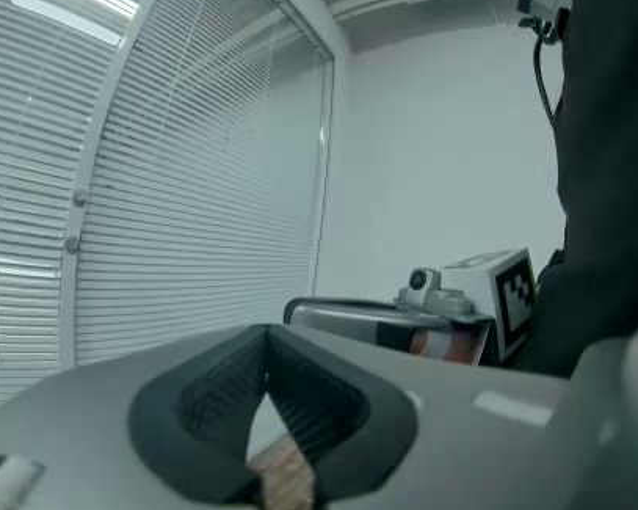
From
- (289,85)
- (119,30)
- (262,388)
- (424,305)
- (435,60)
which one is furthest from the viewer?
(435,60)

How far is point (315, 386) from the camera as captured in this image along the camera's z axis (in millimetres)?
81

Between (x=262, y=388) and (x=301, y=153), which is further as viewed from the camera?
(x=301, y=153)

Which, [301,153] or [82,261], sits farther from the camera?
[301,153]

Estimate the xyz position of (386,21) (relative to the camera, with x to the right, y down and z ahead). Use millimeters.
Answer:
(593, -1663, 1247)

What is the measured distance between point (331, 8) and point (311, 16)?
1.399 feet

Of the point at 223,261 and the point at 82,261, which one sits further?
the point at 223,261

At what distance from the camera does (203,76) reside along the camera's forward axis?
51.0 cm

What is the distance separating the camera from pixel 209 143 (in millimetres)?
576

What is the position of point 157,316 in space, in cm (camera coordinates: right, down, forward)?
(-39.3, 16.9, 50.8)

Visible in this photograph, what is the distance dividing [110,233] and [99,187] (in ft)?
0.34

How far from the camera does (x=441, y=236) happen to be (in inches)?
44.65

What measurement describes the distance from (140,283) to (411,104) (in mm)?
1527

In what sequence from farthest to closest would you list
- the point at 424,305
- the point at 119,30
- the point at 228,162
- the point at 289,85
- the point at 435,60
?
1. the point at 435,60
2. the point at 289,85
3. the point at 228,162
4. the point at 119,30
5. the point at 424,305

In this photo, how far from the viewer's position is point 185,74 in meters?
0.46

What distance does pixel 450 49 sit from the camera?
1.12m

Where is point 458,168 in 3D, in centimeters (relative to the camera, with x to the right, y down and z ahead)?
(73.0, -41.1, 111.4)

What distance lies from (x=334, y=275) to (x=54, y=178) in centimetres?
118.4

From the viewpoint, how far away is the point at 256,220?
30.92 inches

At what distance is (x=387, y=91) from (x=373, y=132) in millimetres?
302

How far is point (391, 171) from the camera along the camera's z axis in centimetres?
121.1

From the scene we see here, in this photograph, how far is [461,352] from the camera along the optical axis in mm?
161

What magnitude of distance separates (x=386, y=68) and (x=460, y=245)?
3.791 feet
